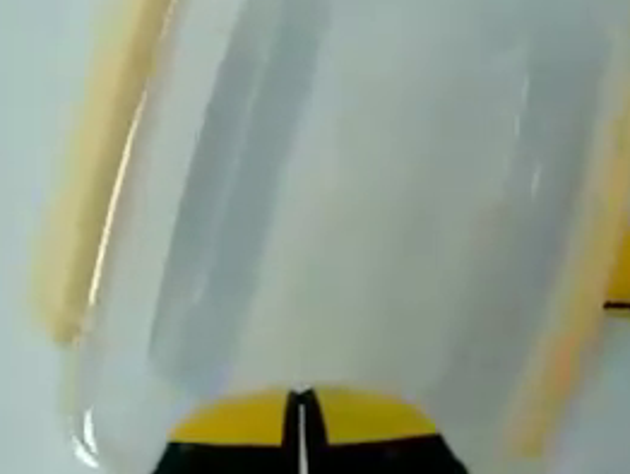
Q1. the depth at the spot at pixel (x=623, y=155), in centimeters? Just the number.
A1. 19.8

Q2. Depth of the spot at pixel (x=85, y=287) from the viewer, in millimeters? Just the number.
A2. 209

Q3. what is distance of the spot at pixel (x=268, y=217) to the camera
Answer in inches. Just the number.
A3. 8.0

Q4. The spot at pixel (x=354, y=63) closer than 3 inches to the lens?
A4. No.

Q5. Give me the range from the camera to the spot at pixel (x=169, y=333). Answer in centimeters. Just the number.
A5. 21.1

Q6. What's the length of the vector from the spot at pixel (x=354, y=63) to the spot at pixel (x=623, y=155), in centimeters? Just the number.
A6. 13.0

